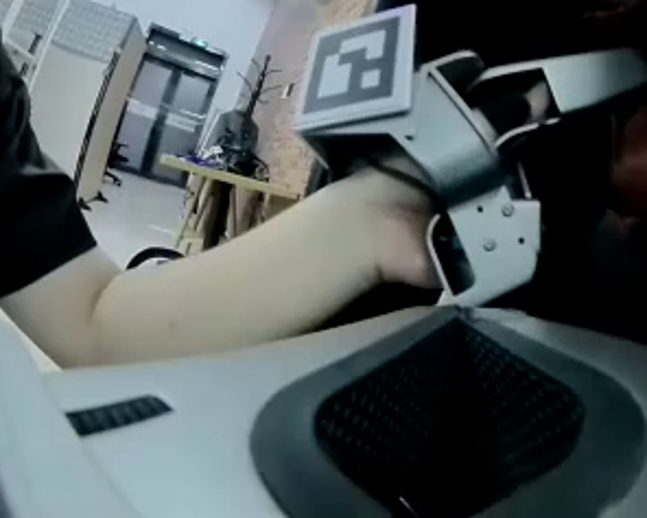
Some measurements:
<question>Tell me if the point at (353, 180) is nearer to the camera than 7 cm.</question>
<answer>No</answer>
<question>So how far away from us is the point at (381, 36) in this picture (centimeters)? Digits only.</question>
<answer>13.4</answer>
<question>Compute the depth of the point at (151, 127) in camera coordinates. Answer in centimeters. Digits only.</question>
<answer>464.4</answer>
